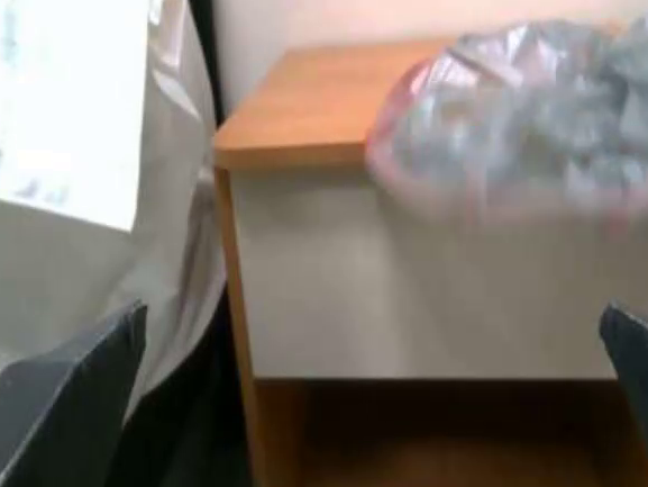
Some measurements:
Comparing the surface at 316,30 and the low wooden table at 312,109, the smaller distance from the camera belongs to the low wooden table at 312,109.
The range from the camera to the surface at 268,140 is 16.5 inches.
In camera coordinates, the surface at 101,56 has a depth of 6.4 inches.
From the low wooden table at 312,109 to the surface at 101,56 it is 12.4 inches.
